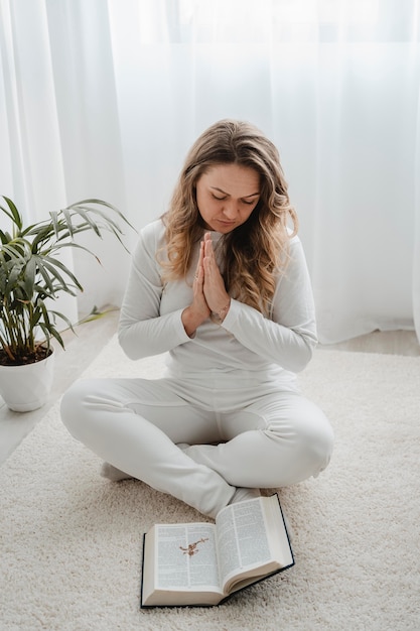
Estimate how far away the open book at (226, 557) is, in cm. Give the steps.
Endpoints: (141, 577), (289, 536)
True span ≈ 30.7 cm
Span in the image = √((289 − 141)² + (577 − 536)²) = 154 px
Focal length ≈ 670 px
Distance from the camera = focal length × true span ÷ span in the image = 670 × 30.7 ÷ 154 = 133.6 cm
